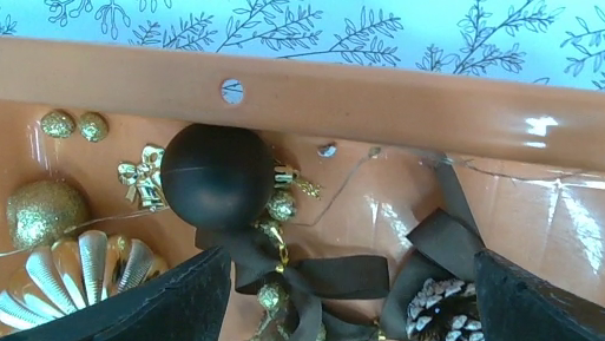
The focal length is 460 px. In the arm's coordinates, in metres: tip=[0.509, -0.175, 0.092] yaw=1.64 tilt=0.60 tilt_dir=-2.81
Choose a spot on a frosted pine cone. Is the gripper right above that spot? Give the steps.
Frosted pine cone: at (444, 323)
Spot straight below the gripper: (377, 198)
Offset right in the picture ≈ 0.034 m
Offset up in the picture ≈ -0.044 m
Picture right, in the arm's axes = (cos(yaw), sin(yaw)) = (cos(1.64), sin(1.64)) = (-0.069, 0.998)
Picture up, in the arm's axes = (-sin(yaw), cos(yaw)) = (-0.998, -0.069)
Move = offset right × picture right + offset up × picture up = 0.034 × (-0.069, 0.998) + (-0.044) × (-0.998, -0.069) = (0.042, 0.037) m
Goal = tip + move = (0.509, -0.175) + (0.042, 0.037) = (0.551, -0.138) m
Length of the move = √(0.042² + 0.037²) = 0.056 m
Lined up (within 0.02 m)? 0.056 ≥ 0.02, so no
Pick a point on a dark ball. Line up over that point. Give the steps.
Dark ball: at (218, 169)
Spot straight below the gripper: (377, 198)
Offset right in the picture ≈ -0.056 m
Offset up in the picture ≈ 0.021 m
Picture right, in the arm's axes = (cos(yaw), sin(yaw)) = (cos(1.64), sin(1.64)) = (-0.069, 0.998)
Picture up, in the arm's axes = (-sin(yaw), cos(yaw)) = (-0.998, -0.069)
Move = offset right × picture right + offset up × picture up = -0.056 × (-0.069, 0.998) + 0.021 × (-0.998, -0.069) = (-0.017, -0.057) m
Goal = tip + move = (0.509, -0.175) + (-0.017, -0.057) = (0.492, -0.232) m
Length of the move = √((-0.017)² + (-0.057)²) = 0.059 m
Lined up to begin with (within 0.02 m)? 0.059 ≥ 0.02, so no
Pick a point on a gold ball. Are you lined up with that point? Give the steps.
Gold ball: at (45, 208)
Spot straight below the gripper: (377, 198)
Offset right in the picture ≈ -0.157 m
Offset up in the picture ≈ -0.008 m
Picture right, in the arm's axes = (cos(yaw), sin(yaw)) = (cos(1.64), sin(1.64)) = (-0.069, 0.998)
Picture up, in the arm's axes = (-sin(yaw), cos(yaw)) = (-0.998, -0.069)
Move = offset right × picture right + offset up × picture up = -0.157 × (-0.069, 0.998) + (-0.008) × (-0.998, -0.069) = (0.019, -0.156) m
Goal = tip + move = (0.509, -0.175) + (0.019, -0.156) = (0.528, -0.331) m
Length of the move = √(0.019² + (-0.156)²) = 0.157 m
Lined up (within 0.02 m)? 0.157 ≥ 0.02, so no
